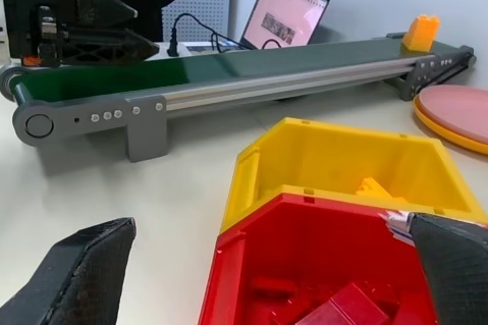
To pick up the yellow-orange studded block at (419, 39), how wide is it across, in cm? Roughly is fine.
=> Approximately 4 centimetres
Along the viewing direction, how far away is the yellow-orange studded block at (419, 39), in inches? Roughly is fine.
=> Approximately 25 inches
